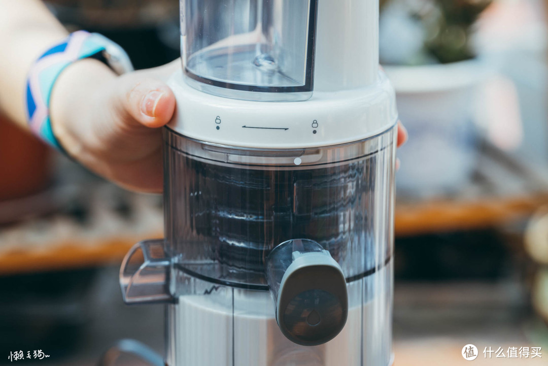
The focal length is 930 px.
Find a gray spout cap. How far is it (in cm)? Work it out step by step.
Position in the image: (312, 299)
Opposite edges: (308, 344), (317, 251)
Apparent size = sqrt((317 - 308)^2 + (344 - 251)^2) = 93 px
True size: about 4.2 cm
Depth = focal length * true size / apparent size = 930 * 4.2 / 93 = 42.0 cm
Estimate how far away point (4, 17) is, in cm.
65.4
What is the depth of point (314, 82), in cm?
44.6
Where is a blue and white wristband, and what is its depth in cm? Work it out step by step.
Position in the image: (56, 67)
Opposite edges: (27, 119), (103, 36)
Apparent size = sqrt((103 - 27)^2 + (119 - 36)^2) = 113 px
True size: about 7.1 cm
Depth = focal length * true size / apparent size = 930 * 7.1 / 113 = 58.4 cm
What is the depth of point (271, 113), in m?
0.434
